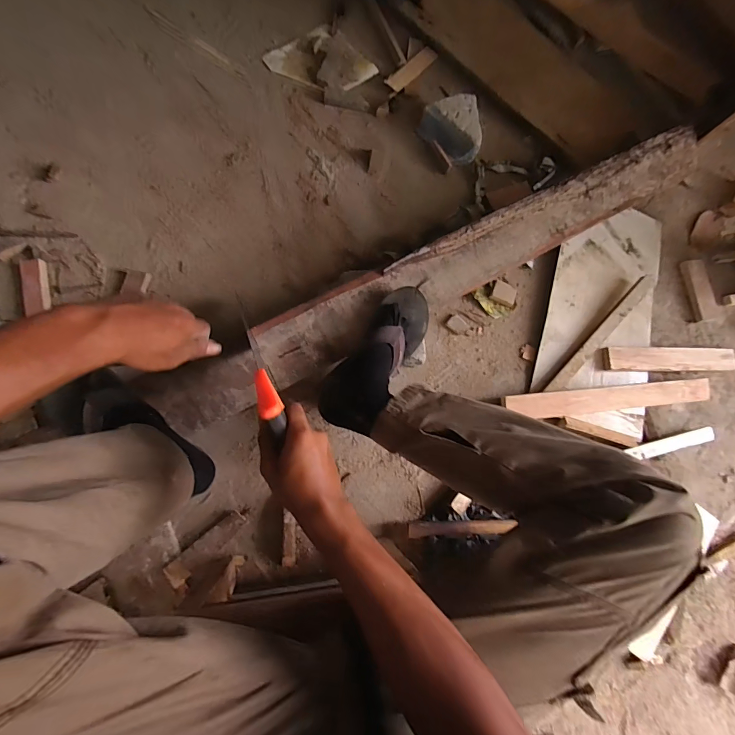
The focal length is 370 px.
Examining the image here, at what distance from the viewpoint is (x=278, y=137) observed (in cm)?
82.2

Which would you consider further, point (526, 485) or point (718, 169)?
point (718, 169)

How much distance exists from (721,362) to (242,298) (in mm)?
1089

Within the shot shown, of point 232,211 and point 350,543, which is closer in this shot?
point 350,543

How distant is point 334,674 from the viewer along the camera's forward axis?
35.1 cm

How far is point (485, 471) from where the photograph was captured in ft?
1.57

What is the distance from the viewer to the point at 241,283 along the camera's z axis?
75.1 centimetres

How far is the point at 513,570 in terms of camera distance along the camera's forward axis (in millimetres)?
401

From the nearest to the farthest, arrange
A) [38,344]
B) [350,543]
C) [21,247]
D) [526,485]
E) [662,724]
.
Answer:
1. [38,344]
2. [350,543]
3. [526,485]
4. [21,247]
5. [662,724]

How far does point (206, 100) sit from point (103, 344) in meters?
0.78

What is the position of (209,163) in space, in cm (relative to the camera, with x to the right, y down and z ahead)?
(-34.2, -43.9, 79.1)

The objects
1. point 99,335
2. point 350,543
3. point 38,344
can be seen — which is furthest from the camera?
point 350,543

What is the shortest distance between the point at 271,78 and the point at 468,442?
0.91 meters

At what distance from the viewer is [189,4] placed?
84.9 cm

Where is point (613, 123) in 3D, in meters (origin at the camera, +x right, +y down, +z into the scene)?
(0.603, -0.598, 0.898)

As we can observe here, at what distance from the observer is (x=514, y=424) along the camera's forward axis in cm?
52.0

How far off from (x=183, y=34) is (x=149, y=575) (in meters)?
1.14

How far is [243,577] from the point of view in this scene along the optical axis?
651 millimetres

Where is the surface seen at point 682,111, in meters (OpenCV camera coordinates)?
(0.810, -0.658, 0.944)

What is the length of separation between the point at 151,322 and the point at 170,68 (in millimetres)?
820

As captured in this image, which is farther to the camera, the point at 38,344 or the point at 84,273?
the point at 84,273

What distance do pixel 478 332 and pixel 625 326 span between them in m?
0.34

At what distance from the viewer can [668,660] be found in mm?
794
